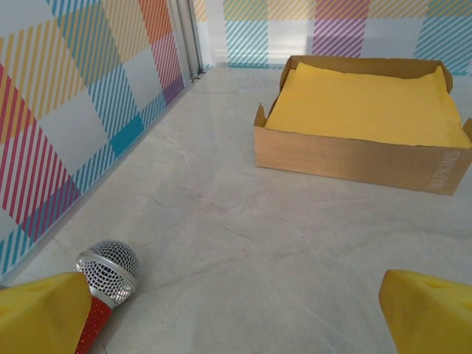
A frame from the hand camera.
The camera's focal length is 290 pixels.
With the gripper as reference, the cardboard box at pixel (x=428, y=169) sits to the right.
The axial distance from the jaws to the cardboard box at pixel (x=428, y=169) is 7.1 in.
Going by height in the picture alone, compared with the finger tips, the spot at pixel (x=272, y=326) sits lower.
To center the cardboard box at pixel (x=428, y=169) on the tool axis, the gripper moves 7.4 in to the right and 1.6 in down.
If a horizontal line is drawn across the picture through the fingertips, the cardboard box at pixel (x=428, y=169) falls above it.
